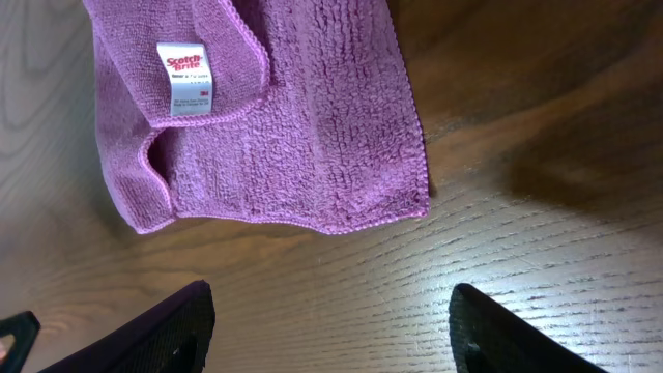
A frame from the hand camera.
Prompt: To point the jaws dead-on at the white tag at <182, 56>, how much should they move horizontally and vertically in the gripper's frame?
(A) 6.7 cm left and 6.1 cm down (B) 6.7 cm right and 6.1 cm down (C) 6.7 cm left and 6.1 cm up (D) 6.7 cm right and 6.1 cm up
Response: (C) 6.7 cm left and 6.1 cm up

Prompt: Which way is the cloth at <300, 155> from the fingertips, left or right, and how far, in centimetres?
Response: 1.3 cm left.

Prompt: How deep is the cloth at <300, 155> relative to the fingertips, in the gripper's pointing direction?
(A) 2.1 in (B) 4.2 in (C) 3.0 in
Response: (C) 3.0 in

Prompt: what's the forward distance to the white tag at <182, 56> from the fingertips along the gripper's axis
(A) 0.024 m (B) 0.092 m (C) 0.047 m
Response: (B) 0.092 m

